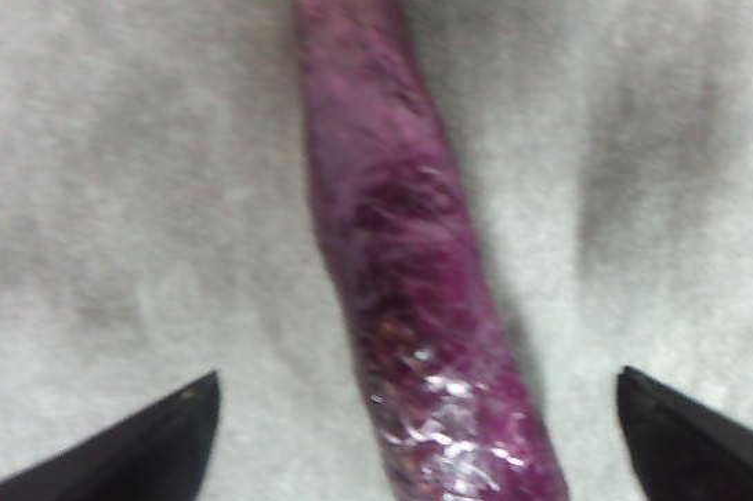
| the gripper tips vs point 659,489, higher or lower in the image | higher |
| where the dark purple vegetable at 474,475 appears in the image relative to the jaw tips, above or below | below |
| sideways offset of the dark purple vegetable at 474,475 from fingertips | right 0.011 metres |
